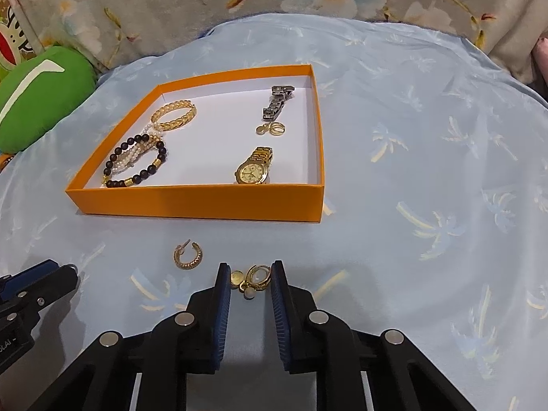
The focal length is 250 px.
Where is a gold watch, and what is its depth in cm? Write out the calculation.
Position in the image: (252, 173)
Endpoints: (243, 162), (268, 169)
Size in pixels = √((268 - 243)² + (169 - 162)²) = 26 px
Real size ≈ 1.9 cm
Distance from the camera = focal length × real size / size in pixels = 250 × 1.9 / 26 = 18.3 cm
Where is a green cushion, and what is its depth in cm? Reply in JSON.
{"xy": [58, 80], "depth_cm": 41.6}
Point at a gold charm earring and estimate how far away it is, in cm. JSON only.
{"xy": [179, 251], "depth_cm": 15.2}
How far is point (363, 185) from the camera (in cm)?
16.3
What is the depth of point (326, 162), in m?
0.184
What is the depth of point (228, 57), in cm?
36.5
